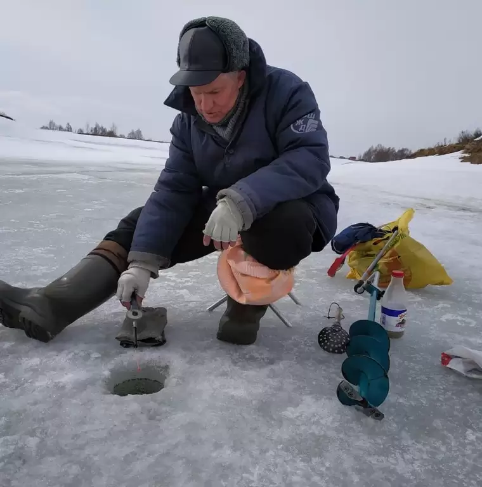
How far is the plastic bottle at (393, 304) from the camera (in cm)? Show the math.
Edge pixels: (395, 270), (392, 338)
Actual span ≈ 23.5 cm
Span in the image = √((395 - 392)² + (338 - 270)²) = 68 px
Focal length ≈ 450 px
Depth = focal length × actual span / span in the image = 450 × 23.5 / 68 = 155.5 cm
